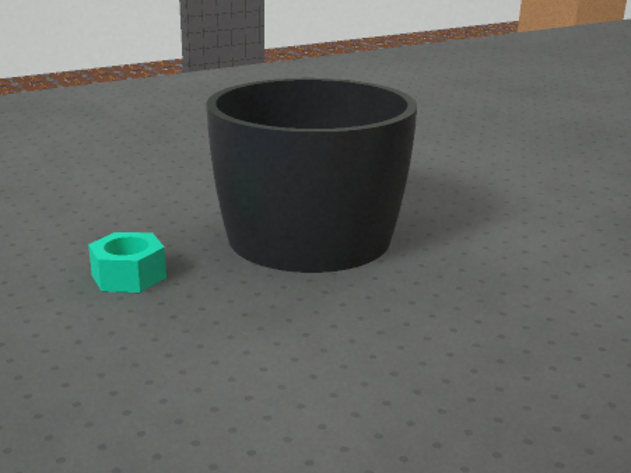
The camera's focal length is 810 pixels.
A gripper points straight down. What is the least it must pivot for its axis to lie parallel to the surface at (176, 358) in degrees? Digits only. 90
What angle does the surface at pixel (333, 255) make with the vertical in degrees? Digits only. 12
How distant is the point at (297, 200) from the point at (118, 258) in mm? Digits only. 52
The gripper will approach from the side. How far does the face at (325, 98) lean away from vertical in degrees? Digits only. 2
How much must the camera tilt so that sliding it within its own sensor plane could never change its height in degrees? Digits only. 66
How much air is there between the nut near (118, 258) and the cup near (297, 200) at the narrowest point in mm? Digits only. 23
